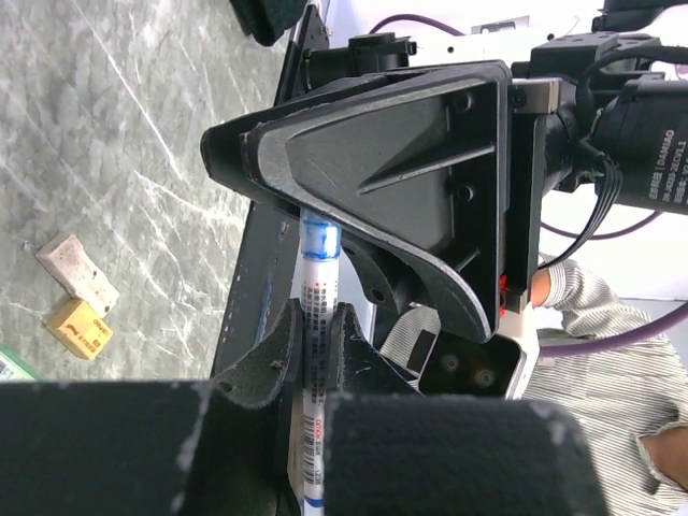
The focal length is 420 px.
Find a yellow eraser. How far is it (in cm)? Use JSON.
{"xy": [77, 327], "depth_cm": 24.8}
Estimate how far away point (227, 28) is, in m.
0.40
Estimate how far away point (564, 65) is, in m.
0.21
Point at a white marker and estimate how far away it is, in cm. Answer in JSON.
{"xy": [320, 235], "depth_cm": 12.1}
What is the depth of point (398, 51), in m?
0.47
